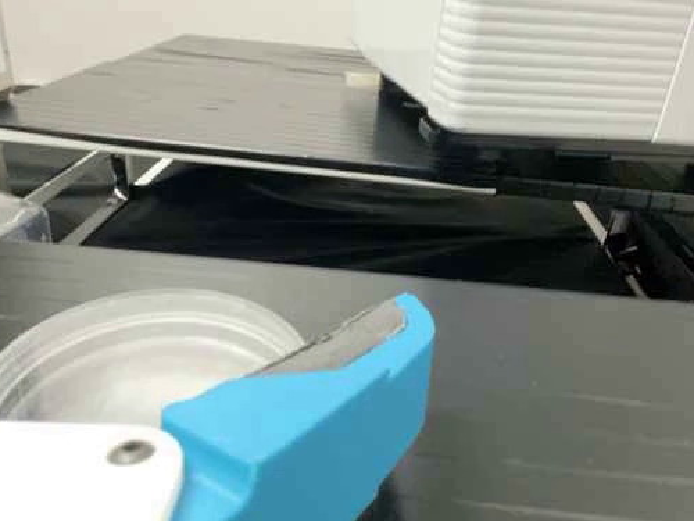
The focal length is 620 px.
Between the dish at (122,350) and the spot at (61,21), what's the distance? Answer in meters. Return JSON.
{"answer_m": 1.196}
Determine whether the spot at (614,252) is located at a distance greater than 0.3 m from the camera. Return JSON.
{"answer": true}
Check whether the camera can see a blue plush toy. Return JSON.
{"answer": false}
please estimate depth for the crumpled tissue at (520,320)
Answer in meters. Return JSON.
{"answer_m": null}
